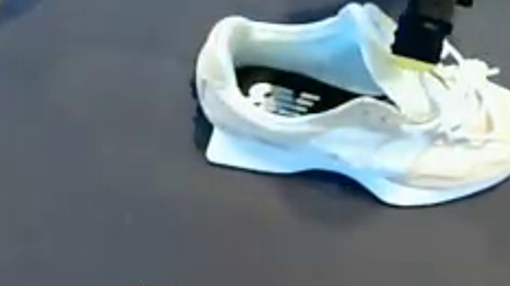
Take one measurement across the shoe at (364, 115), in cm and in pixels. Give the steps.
Real size ~ 12.2 cm
Edge pixels: (350, 177), (387, 17)
Size in the image = sqrt((387 - 350)**2 + (177 - 17)**2) = 164 px
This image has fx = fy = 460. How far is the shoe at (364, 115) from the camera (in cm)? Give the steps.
Distance = focal length * real size / size in the image = 460 * 12.2 / 164 = 34.2 cm
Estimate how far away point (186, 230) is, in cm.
35.2
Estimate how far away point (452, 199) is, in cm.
38.7
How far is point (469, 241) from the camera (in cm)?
37.2
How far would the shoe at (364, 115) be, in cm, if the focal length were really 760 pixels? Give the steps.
Distance = focal length * real size / size in the image = 760 * 12.2 / 164 = 56.5 cm
